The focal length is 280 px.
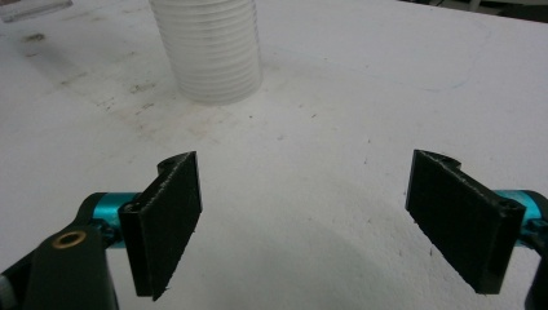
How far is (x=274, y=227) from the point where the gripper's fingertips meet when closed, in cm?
3.6

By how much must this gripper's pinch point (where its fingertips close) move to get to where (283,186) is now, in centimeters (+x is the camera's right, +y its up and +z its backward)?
(-0.4, -1.1, -3.8)

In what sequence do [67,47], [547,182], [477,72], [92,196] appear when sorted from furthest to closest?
[67,47]
[477,72]
[547,182]
[92,196]

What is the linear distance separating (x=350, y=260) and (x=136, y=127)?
16.2 centimetres

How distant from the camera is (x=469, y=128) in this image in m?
0.179

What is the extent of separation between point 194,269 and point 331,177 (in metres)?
0.082

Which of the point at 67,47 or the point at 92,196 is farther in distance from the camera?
the point at 67,47

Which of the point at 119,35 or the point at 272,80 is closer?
the point at 272,80

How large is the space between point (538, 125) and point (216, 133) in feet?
0.679

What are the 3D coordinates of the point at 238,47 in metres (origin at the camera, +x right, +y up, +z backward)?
(-0.024, 0.073, -0.191)

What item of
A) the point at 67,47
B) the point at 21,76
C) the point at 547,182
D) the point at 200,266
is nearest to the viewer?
the point at 200,266

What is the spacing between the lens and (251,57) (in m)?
0.204

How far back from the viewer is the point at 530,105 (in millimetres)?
194

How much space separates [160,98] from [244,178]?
11.2 centimetres

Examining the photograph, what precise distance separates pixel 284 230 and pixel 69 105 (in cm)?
20.3

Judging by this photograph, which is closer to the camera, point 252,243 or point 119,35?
point 252,243

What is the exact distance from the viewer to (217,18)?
0.173 metres

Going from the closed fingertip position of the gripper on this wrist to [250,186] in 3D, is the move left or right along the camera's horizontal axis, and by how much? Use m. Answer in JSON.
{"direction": "left", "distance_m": 0.022}

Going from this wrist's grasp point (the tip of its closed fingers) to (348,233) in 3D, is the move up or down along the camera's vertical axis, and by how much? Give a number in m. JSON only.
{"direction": "down", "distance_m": 0.030}

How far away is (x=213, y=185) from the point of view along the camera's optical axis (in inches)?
6.03

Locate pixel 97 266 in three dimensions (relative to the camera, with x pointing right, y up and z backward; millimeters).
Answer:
(-32, -20, -50)

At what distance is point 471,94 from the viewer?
206 millimetres

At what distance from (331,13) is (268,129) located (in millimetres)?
230

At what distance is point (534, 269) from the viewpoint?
11.3 cm

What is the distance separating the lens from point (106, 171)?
166 millimetres

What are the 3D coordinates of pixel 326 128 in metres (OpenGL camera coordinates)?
(0.034, 0.017, -0.184)

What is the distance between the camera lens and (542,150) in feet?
0.533
